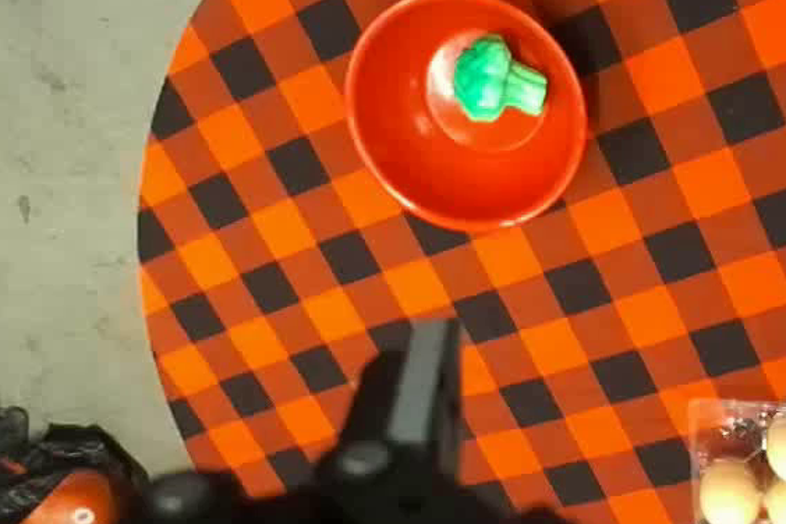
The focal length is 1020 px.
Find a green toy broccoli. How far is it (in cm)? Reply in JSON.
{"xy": [496, 84], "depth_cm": 62.4}
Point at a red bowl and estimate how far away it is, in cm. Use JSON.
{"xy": [478, 174], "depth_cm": 71.0}
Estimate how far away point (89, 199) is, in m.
1.820
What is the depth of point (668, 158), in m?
0.691
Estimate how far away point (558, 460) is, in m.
0.825
